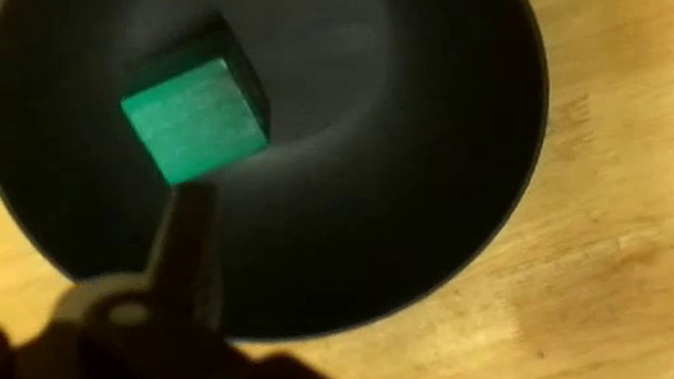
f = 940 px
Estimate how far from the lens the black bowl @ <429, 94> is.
35.3 cm
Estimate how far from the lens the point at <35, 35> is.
32.1 cm
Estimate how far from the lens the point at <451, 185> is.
35.6 cm
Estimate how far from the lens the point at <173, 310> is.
11.5 cm
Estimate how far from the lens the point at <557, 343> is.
44.3 cm
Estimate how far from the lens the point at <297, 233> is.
38.0 cm
